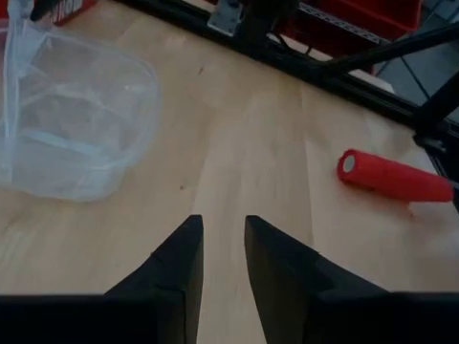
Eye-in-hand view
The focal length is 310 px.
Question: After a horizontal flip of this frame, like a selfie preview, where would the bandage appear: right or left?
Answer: left

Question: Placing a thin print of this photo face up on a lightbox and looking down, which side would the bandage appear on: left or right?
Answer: right

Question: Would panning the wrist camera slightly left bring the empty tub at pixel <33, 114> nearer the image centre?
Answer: yes

